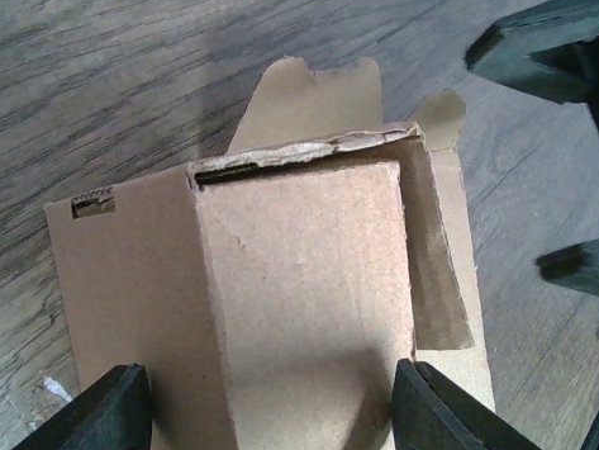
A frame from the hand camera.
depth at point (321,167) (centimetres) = 8.5
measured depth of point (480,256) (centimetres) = 27.5
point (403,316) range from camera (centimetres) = 9.8
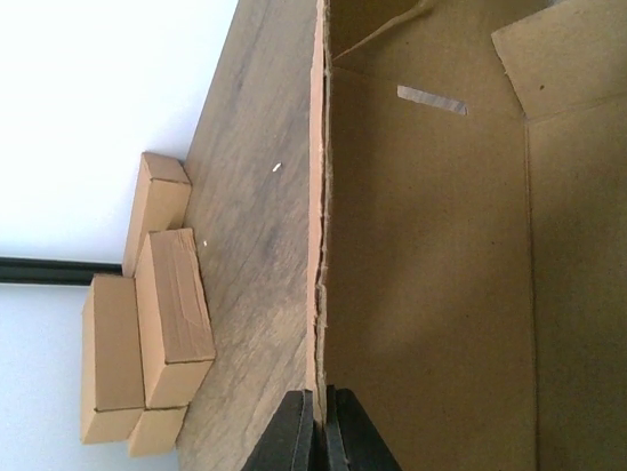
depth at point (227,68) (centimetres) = 51.0
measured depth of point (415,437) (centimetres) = 12.5
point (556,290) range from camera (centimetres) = 14.9
